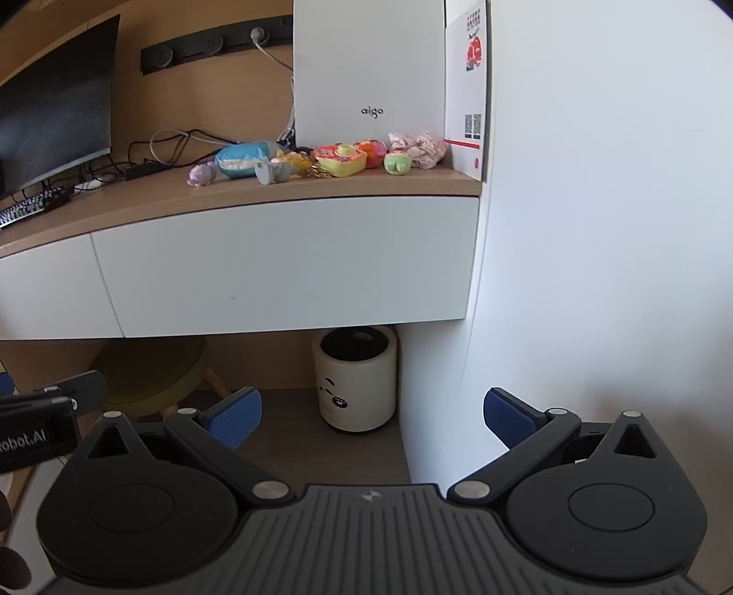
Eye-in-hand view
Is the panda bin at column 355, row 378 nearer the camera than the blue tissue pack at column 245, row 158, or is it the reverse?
The blue tissue pack is closest.

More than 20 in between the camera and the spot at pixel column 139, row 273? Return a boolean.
False

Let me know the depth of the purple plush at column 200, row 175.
I'd say 0.341 m.

